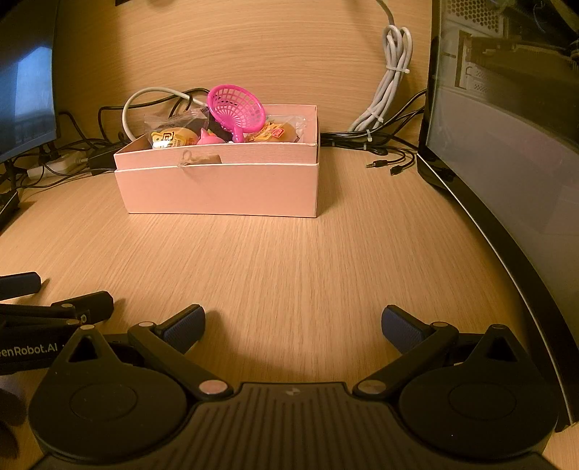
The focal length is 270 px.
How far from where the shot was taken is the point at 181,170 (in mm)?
216

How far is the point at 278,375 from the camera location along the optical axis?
0.131 meters

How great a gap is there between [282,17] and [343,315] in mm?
397

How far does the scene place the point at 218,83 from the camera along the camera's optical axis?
1.180 ft

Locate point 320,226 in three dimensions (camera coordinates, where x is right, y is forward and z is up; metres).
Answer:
(0.020, 0.232, 0.012)

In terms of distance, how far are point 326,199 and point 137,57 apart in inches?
15.73

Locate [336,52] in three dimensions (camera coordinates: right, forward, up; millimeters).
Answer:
(58, 326, 278)

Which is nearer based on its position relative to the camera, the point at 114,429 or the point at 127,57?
the point at 114,429

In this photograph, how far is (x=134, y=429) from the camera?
0.117 ft

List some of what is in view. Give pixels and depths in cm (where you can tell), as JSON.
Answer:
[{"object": "bundled white cable", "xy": [391, 83]}, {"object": "pink plastic net scoop", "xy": [237, 110]}, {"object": "pink box", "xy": [221, 188], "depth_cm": 22.5}, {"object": "dark computer case", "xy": [507, 137], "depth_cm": 16.1}, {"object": "small pink toy", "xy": [212, 139]}]

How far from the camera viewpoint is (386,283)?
0.184 meters

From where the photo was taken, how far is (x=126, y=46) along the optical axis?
295 millimetres

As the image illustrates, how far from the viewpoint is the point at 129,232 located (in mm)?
223

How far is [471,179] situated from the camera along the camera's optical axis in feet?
0.729

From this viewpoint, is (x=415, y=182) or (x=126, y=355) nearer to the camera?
(x=126, y=355)

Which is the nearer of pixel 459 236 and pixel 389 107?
pixel 459 236

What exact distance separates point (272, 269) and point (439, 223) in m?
0.172

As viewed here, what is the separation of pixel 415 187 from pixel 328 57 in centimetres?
23.0
